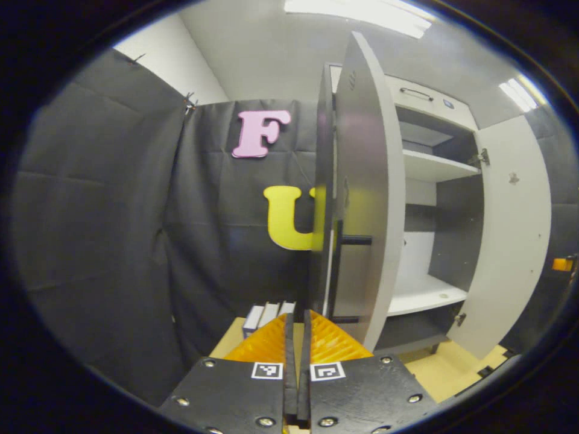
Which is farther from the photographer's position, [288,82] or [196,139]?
[288,82]

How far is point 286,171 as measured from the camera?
2.200 feet

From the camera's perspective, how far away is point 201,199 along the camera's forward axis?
0.666 m

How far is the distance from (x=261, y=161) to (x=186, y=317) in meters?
0.824

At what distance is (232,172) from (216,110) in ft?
1.135

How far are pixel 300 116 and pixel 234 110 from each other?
0.273m

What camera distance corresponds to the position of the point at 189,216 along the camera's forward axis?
2.176ft

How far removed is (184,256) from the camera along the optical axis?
664 millimetres

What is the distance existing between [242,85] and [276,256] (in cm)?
107.2

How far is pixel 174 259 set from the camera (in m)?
0.660

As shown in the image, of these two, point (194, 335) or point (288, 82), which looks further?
point (288, 82)

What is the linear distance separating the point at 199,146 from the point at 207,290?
25.62 inches

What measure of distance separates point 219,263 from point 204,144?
52.8 cm

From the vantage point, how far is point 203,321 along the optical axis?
2.188 ft

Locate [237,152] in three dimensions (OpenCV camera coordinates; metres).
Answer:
(-0.196, -0.275, 0.666)

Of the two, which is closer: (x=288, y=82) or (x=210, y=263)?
(x=210, y=263)

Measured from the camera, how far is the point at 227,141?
0.668 m

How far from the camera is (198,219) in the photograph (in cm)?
66.5

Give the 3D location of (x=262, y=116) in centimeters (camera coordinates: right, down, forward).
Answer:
(-11.2, -45.4, 66.8)

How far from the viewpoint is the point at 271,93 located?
86.5cm

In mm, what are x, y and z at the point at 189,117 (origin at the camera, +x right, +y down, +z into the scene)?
(-445, -501, 662)
